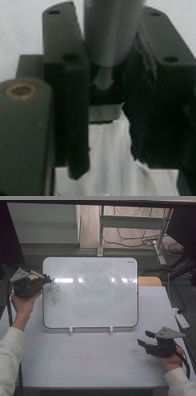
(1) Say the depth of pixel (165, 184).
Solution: That's 6.2 in.
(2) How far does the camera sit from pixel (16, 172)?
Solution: The camera is 2.3 in from pixel (16, 172).
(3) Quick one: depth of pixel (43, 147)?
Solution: 2.5 in or so.
